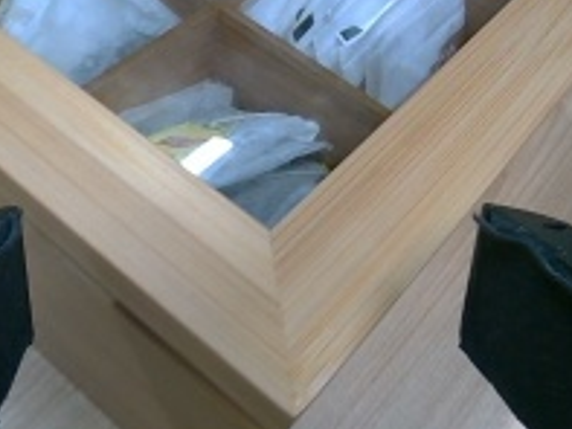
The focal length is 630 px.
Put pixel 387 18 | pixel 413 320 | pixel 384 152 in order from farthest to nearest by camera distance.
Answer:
pixel 413 320 → pixel 387 18 → pixel 384 152

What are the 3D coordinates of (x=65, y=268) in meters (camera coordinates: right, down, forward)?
(-0.038, 0.009, 0.103)

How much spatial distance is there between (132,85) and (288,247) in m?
0.076

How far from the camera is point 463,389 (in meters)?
0.199

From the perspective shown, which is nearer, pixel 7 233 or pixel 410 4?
pixel 7 233

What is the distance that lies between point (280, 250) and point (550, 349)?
39 mm

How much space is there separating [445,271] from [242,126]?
108 mm

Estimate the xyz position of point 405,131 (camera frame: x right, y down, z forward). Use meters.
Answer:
(0.021, -0.015, 0.118)

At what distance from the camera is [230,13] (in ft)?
0.541

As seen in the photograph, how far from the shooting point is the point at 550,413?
0.290ft

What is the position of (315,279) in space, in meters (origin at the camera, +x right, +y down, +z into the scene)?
(0.004, 0.010, 0.095)

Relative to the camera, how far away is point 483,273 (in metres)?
0.102

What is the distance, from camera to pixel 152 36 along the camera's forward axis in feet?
0.547

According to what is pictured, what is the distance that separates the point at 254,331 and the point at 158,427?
66 millimetres

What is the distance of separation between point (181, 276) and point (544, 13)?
4.26 inches

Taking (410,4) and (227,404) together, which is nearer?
(227,404)

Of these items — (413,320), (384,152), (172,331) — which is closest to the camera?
(172,331)

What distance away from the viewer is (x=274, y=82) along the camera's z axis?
168mm

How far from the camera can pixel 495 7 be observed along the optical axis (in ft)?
0.647

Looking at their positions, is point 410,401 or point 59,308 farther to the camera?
point 410,401

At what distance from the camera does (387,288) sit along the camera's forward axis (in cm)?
9.7

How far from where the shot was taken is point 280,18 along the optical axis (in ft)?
0.551
